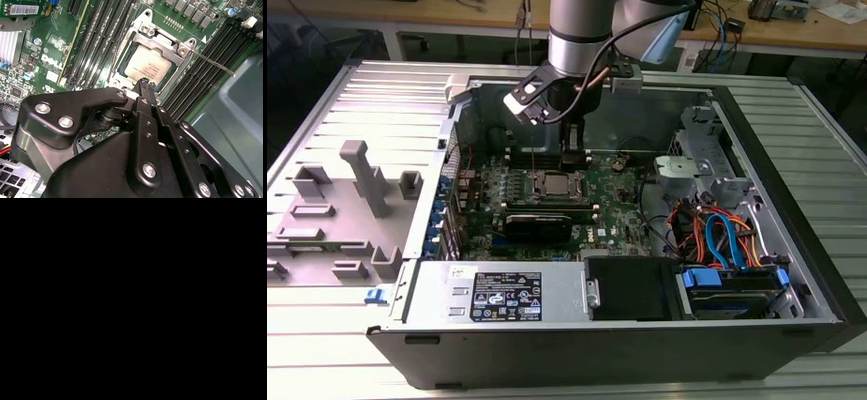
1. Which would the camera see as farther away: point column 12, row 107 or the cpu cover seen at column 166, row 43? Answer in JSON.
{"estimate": "point column 12, row 107"}
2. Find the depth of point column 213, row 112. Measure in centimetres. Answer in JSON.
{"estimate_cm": 19.2}
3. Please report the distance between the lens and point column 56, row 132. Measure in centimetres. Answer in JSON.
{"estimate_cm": 6.5}
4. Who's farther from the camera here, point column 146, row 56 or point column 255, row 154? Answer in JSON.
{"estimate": "point column 146, row 56"}
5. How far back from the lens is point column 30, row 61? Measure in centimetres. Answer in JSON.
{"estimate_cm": 19.0}
